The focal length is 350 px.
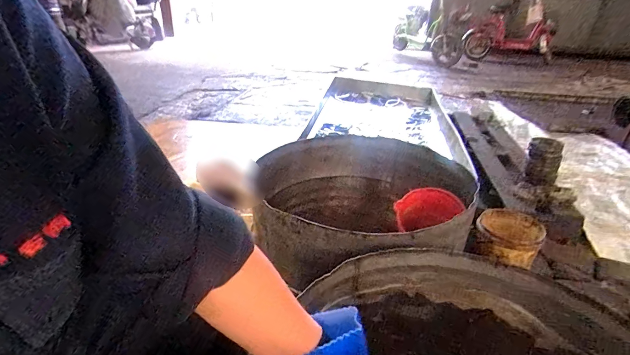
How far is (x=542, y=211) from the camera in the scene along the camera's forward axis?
1.24 metres

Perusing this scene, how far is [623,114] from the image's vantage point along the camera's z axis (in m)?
2.08

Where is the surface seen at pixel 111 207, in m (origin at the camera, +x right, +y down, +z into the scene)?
(-0.140, 0.021, 0.238)

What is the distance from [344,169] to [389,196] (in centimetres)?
17.8

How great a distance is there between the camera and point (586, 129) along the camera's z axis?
215.9 centimetres

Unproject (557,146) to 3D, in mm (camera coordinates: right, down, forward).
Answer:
(912, -115, 1301)

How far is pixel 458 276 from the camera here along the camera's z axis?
63.4cm

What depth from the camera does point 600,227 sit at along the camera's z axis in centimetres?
133.7

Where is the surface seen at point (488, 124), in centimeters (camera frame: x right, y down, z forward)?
(100.2, -30.4, 200.2)

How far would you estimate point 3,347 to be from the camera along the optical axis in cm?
21.4

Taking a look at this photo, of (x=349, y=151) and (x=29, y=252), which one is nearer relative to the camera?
(x=29, y=252)

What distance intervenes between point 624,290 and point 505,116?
1.52 m

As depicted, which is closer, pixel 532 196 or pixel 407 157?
pixel 407 157

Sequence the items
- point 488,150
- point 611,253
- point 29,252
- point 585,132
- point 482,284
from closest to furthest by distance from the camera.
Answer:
point 29,252
point 482,284
point 611,253
point 488,150
point 585,132

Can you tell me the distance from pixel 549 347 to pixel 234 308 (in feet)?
1.71

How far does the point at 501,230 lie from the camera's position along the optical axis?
1.03 meters

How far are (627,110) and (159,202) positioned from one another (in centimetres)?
269.9

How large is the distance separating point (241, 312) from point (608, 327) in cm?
56.3

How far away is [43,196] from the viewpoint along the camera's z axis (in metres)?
0.21

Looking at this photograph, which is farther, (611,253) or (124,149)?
(611,253)

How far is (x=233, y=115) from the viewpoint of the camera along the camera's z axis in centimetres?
241.5

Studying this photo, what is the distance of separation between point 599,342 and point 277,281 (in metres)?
0.53

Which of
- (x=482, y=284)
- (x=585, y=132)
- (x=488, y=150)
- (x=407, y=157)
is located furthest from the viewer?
(x=585, y=132)
